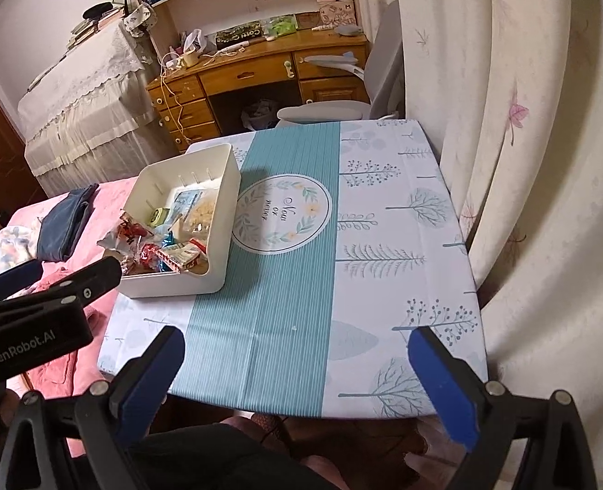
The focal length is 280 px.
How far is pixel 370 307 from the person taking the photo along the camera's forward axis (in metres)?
0.40

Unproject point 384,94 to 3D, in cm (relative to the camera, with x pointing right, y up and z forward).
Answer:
(24.0, 43.2, 70.2)

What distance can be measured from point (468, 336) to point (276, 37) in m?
1.59

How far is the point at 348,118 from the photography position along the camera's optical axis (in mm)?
696

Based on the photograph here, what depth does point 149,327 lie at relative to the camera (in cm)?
43.5

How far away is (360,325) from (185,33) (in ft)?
6.50

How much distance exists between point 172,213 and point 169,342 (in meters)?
0.48

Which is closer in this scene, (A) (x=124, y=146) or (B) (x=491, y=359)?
(B) (x=491, y=359)

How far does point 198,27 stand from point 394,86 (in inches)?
58.58

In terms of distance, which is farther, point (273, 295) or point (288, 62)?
point (288, 62)

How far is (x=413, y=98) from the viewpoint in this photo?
2.019 ft

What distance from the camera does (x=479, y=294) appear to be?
15.36 inches

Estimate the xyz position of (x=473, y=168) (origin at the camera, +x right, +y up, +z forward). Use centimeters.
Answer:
(26.3, 11.8, 36.3)

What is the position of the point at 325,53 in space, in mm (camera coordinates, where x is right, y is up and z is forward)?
(112, 866, 1059)

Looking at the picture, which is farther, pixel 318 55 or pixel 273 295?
pixel 318 55

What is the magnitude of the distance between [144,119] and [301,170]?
52.87 inches

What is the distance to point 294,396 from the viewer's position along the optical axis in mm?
339

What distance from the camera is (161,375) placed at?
9.1cm

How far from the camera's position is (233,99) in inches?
62.31

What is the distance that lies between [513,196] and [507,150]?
0.05m

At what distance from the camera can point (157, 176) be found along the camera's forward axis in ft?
2.02

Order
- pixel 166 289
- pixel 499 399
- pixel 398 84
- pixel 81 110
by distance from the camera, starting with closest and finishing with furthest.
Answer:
pixel 499 399 → pixel 166 289 → pixel 398 84 → pixel 81 110

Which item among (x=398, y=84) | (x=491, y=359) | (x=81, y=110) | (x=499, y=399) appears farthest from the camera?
(x=81, y=110)
